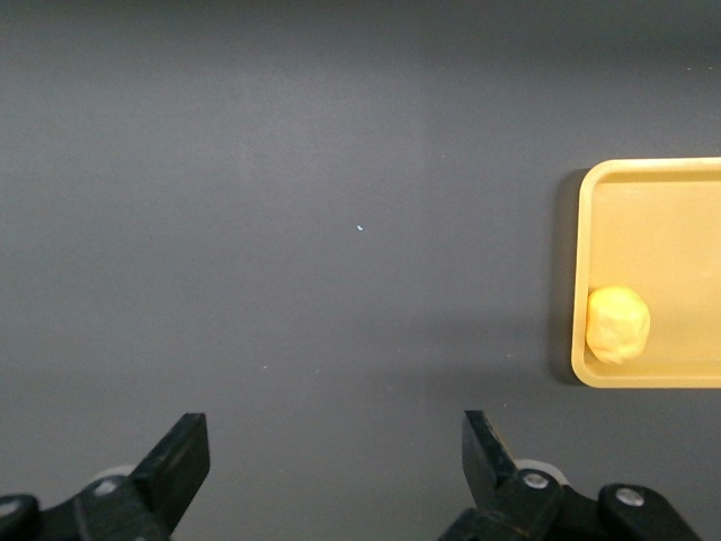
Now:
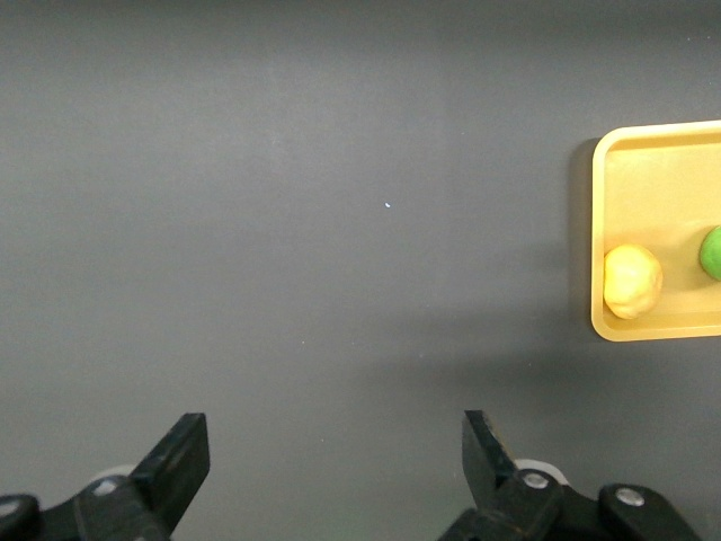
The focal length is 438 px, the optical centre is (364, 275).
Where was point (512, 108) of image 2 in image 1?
[496, 132]
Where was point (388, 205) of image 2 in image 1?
[360, 228]
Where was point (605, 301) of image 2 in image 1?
[587, 344]
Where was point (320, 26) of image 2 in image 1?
[297, 37]
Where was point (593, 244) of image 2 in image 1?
[576, 281]
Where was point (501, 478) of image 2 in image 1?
on the gripper
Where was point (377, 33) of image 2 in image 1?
[357, 46]
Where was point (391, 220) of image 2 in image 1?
[363, 243]
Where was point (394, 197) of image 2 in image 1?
[367, 220]
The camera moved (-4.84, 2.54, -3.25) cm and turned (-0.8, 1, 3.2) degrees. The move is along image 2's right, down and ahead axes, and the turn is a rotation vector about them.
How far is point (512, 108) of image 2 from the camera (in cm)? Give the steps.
Match in image 1: (496, 132)
Lens distortion: small
Without the rotation = (496, 132) rotated by (0.8, -1, -3.2) degrees = (480, 119)
Parallax in x = 480 - 512 = -32 px
Pixels from centre = 480 - 364 = 116 px
Depth = (focal length * move right - pixels from centre * move ahead) / parallax = (438 * (-4.84) - 116 * (-3.25)) / (-32) = (-2119.92 - (-377)) / (-32) = -1742.92 / (-32) = 54.5 cm
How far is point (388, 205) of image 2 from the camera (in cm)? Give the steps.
Match in image 1: (360, 228)
Lens distortion: small
Without the rotation = (360, 228) rotated by (0.8, -1, -3.2) degrees = (350, 222)
Parallax in x = 350 - 388 = -38 px
Pixels from centre = 350 - 364 = -14 px
Depth = (focal length * move right - pixels from centre * move ahead) / parallax = (438 * (-4.84) - (-14) * (-3.25)) / (-38) = (-2119.92 - 45.5) / (-38) = -2165.42 / (-38) = 57.0 cm
